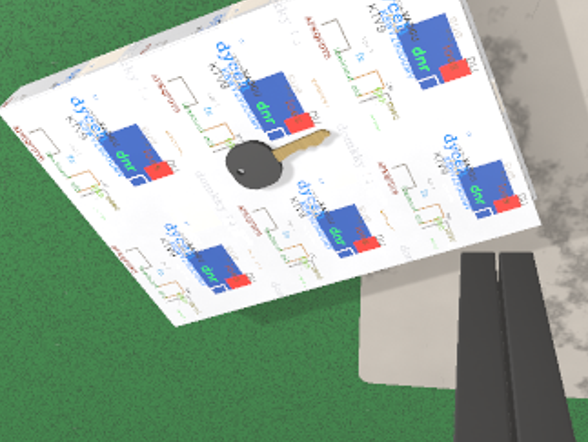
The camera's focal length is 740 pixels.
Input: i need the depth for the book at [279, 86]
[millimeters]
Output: 363 mm, roughly.
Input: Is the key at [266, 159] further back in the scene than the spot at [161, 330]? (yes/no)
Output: No.
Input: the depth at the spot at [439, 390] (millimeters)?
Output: Its depth is about 516 mm.
